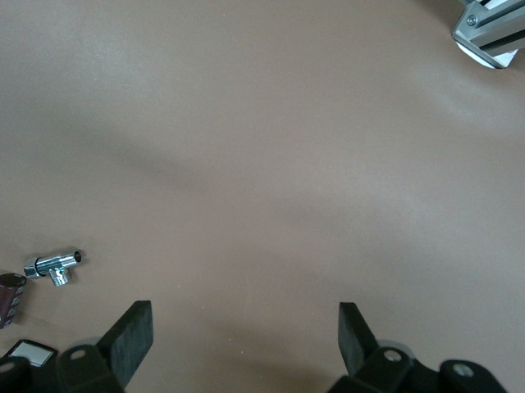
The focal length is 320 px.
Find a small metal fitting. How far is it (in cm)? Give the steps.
Pixel: (53, 265)
Edges: (26, 276), (76, 264)
Size in the image = √((76 − 26)² + (276 − 264)²) = 51 px
Physical size ≈ 5.8 cm
Distance = focal length × physical size ÷ size in the image = 320 × 5.8 ÷ 51 = 36.4 cm
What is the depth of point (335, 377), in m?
0.456
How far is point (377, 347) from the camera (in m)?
0.114
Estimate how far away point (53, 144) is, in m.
0.369
